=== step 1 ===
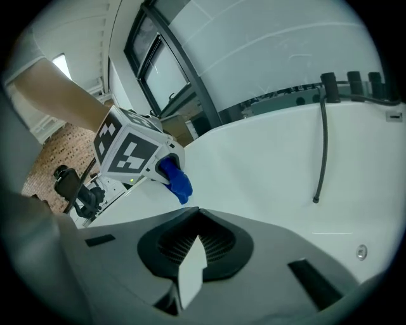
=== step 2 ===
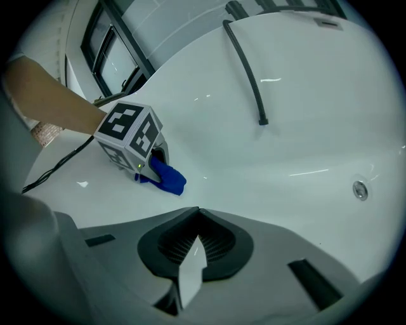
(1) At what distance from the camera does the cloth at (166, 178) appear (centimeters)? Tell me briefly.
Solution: The camera depth at the cloth at (166, 178) is 23.8 cm.
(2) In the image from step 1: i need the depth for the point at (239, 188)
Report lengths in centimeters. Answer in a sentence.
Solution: Measured from the camera, the point at (239, 188) is 37.6 cm away.
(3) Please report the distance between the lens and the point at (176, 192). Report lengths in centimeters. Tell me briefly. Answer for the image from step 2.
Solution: The depth of the point at (176, 192) is 25.5 cm.
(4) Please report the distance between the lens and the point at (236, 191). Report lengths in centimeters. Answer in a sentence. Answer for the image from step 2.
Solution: Measured from the camera, the point at (236, 191) is 28.9 cm away.
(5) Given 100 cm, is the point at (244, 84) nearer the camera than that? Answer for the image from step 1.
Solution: yes
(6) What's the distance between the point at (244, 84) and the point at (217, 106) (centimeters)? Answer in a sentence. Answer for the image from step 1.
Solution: The segment joining the point at (244, 84) and the point at (217, 106) has a length of 31.9 cm.
